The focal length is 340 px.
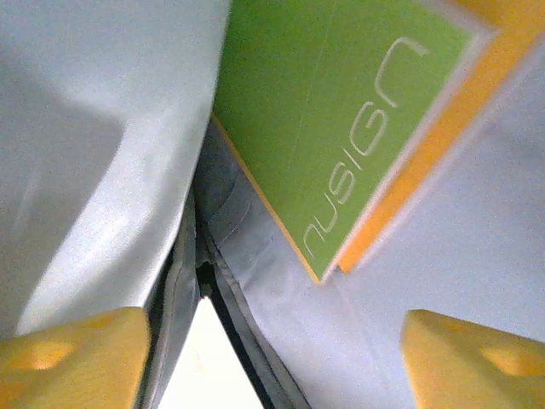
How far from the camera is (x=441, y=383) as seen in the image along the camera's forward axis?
0.07 metres

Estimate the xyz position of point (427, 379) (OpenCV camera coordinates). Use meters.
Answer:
(0.037, 0.041, 0.078)

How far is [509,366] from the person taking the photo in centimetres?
7.0

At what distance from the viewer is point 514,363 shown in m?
0.07

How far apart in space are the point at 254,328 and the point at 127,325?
182 millimetres

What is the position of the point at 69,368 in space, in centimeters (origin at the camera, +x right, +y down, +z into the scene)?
(-3.8, 3.1, 6.2)

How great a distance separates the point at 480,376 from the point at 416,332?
0.076ft

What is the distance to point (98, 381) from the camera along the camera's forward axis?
0.217 ft

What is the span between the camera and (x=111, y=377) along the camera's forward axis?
71mm

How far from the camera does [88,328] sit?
7.7 centimetres

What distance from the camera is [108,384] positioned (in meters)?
0.07

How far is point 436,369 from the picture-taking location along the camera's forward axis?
0.238 feet

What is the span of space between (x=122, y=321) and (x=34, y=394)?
1.06 inches

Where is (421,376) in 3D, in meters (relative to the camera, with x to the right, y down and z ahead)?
(0.037, 0.042, 0.082)

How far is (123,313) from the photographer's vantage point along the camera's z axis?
83 millimetres
